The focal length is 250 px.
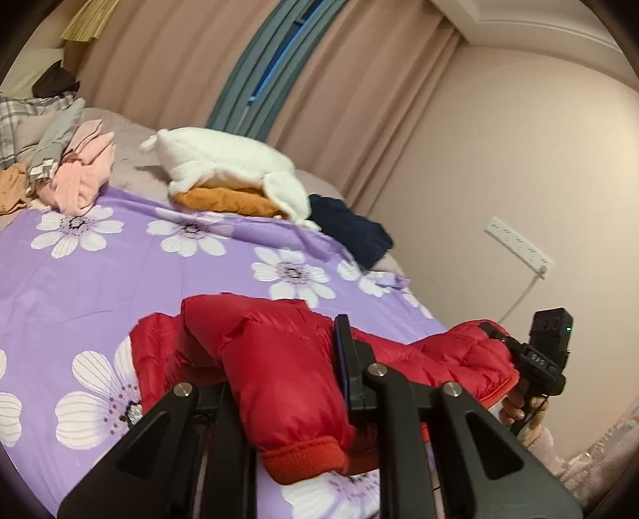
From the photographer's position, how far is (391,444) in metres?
0.048

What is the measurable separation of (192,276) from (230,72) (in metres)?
1.052

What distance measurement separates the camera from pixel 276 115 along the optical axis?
108.8 cm

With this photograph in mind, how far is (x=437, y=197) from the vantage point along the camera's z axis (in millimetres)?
1268

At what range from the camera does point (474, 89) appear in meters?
1.064

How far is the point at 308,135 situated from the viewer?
4.003ft

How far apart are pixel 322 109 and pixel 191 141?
0.901 meters

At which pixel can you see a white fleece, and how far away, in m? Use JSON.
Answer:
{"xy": [228, 163], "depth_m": 0.564}

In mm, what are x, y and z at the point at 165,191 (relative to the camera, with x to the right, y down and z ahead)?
(-392, -182, 524)

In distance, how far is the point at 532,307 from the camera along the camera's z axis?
2.564ft

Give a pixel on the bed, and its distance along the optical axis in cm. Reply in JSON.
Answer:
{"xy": [120, 272], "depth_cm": 33.0}

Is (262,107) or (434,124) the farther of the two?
(434,124)

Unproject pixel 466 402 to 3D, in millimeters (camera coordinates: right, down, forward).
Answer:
(46, 44, 60)

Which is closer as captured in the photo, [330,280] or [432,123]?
[330,280]

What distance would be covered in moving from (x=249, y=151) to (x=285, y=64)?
0.743 meters

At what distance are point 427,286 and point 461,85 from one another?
1362 mm

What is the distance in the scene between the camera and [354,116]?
1.237 m

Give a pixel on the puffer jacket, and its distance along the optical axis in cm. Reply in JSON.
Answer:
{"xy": [280, 359], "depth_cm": 7.4}

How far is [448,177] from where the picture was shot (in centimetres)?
121.9

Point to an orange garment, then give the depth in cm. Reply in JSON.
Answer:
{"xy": [228, 199], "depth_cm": 57.4}

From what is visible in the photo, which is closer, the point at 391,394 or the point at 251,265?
the point at 391,394
